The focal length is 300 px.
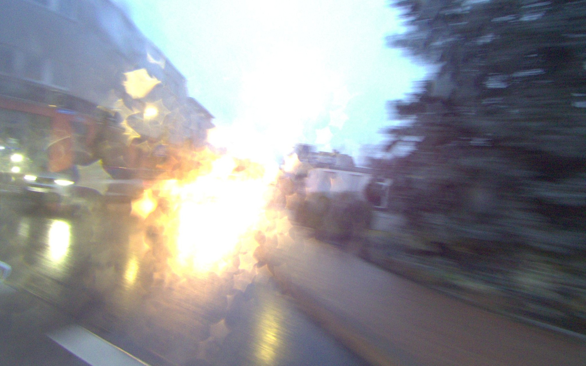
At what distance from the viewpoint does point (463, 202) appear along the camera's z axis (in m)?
6.27

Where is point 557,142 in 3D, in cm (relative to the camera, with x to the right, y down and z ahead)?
(431, -77, 493)

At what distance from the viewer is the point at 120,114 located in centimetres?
2064

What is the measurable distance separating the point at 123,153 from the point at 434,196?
21.8 metres

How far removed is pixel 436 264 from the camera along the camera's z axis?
6.50 metres

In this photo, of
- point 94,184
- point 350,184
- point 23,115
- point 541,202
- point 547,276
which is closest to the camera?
point 547,276

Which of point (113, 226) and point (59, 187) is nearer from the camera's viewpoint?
point (113, 226)

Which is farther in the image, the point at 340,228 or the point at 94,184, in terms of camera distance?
the point at 94,184

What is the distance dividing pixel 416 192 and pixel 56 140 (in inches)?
700

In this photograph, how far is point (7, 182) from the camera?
495 inches

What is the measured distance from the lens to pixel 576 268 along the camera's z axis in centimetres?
519

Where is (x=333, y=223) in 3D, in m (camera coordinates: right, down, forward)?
(1.15, 0.92, 8.85)

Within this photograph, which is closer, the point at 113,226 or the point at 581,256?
the point at 581,256

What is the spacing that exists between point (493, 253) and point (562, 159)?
2.19 metres

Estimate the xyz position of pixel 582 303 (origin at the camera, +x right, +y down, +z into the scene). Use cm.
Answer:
(461, 173, 482)

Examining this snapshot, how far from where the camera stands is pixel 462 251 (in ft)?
20.8

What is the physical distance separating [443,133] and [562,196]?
2.17m

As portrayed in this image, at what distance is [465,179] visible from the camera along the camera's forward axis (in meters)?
5.69

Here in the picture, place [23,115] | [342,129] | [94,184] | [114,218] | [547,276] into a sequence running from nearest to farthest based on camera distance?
1. [547,276]
2. [114,218]
3. [94,184]
4. [342,129]
5. [23,115]

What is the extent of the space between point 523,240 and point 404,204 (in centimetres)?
222

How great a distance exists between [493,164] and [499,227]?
3.75 ft

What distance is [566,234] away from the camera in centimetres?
497

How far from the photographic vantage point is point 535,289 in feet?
15.8
